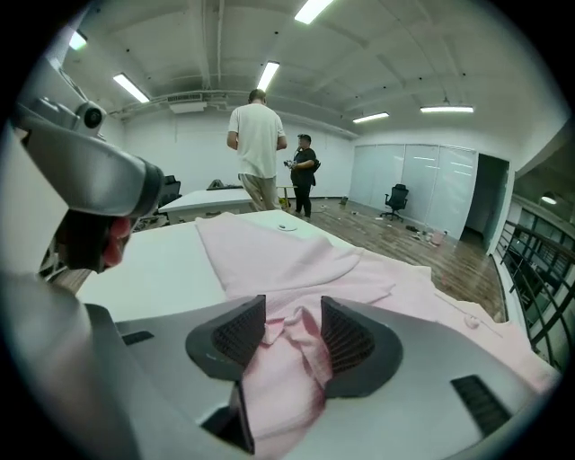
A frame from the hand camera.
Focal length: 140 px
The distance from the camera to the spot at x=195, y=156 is 3287 mm.
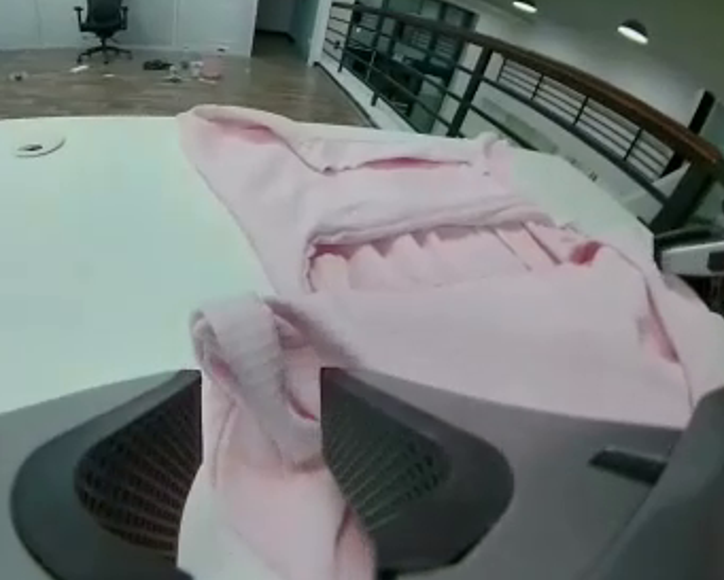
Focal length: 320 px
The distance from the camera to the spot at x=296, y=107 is 2550 mm.
